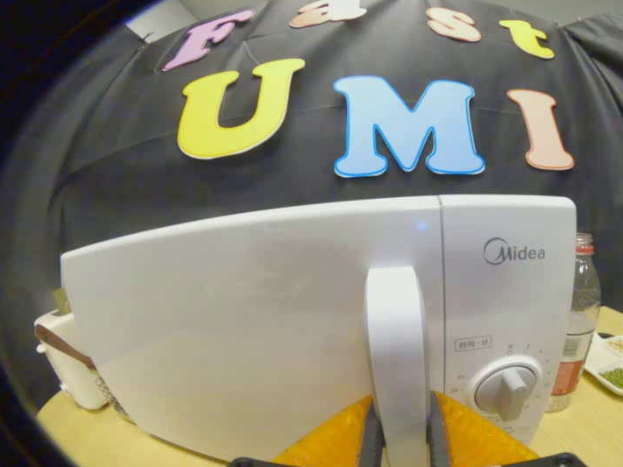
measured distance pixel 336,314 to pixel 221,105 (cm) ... 74.3
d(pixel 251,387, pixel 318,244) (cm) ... 10.2
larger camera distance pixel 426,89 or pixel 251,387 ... pixel 426,89
